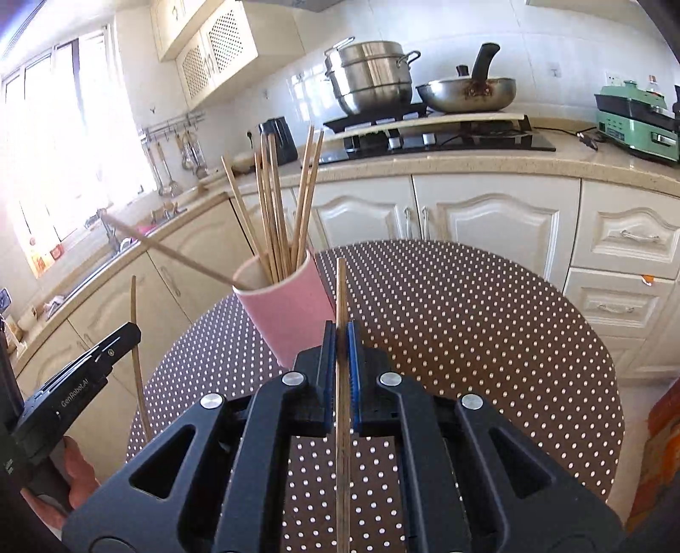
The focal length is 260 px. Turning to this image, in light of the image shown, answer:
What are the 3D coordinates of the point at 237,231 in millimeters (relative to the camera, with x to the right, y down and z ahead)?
(-474, -139, 1117)

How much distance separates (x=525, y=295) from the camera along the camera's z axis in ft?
0.83

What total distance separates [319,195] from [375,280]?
48.8 cm

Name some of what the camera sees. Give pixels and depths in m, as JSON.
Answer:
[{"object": "dotted round table", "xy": [468, 323], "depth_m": 0.253}, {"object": "pink cup", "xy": [287, 313], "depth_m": 0.223}]

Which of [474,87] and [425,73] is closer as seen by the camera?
[474,87]

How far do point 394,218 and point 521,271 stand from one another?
1.415 ft

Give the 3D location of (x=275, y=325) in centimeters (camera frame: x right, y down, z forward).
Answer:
(-6.1, 5.8, 22.8)

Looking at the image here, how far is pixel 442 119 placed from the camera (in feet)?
1.87

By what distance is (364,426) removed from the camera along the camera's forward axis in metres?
0.07

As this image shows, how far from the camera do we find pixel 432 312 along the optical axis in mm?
284

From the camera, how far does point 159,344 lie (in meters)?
0.83

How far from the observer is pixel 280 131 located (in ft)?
3.51

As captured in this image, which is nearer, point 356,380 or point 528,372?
point 356,380

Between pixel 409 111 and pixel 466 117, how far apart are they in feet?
0.75

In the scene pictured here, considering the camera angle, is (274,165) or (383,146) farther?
(383,146)

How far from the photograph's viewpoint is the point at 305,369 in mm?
88

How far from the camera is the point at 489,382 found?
0.19 m

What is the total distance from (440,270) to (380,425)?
0.31m
